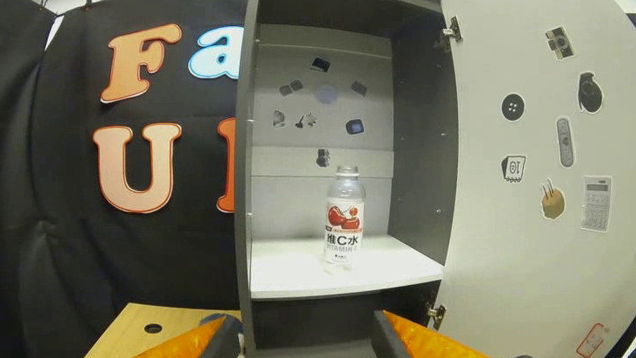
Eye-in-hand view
For this image, determine the depth of the white shelf near (302, 273). (Unit: meters)
about 0.447 m

Measure the straight-line distance from the white shelf near (302, 273) to the grey cabinet near (258, 139). (Unit: meters)
about 0.374 m

What is the distance between the bottle near (346, 215) and the spot at pixel (384, 188), measured point to point (meters)?
about 0.307 m

checking depth order, the spot at pixel (414, 254) or the bottle near (346, 215) nearer the camera?
the bottle near (346, 215)

